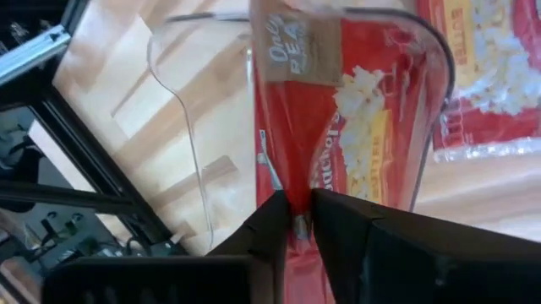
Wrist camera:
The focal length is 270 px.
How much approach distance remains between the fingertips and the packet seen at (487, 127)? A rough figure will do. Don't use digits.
Eighty-one millimetres.

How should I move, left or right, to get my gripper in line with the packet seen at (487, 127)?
Right.

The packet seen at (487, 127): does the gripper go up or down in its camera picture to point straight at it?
Up.

